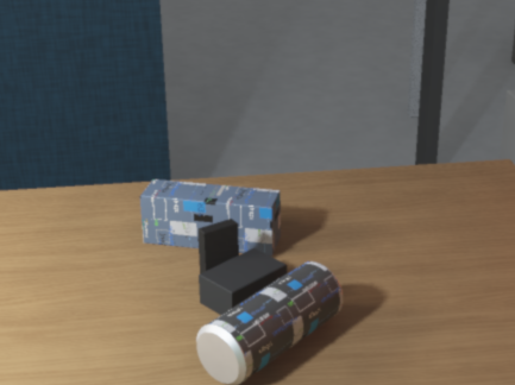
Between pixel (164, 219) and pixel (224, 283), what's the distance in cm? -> 14 cm
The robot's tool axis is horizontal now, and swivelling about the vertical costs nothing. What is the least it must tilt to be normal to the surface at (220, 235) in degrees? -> 1°
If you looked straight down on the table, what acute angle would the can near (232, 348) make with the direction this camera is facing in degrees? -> 41°
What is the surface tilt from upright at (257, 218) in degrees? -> 0°
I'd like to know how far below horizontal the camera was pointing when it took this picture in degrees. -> 26°
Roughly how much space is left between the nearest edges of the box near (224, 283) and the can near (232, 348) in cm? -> 2 cm
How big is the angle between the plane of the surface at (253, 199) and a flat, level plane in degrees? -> 0°
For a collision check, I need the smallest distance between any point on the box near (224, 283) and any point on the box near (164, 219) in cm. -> 4 cm
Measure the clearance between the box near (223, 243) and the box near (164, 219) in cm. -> 4 cm
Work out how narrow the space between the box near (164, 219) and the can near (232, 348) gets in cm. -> 9 cm
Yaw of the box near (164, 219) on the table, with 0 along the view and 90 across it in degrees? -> 76°
